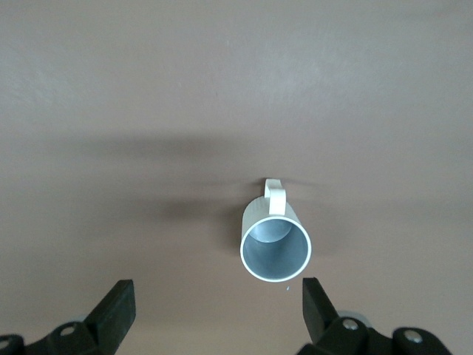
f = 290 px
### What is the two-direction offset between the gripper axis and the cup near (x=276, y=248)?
The gripper should go 6.6cm right and 6.3cm down.

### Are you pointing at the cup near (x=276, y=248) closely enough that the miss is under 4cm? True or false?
False.

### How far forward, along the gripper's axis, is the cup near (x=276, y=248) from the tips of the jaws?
The cup near (x=276, y=248) is 22.6cm ahead.

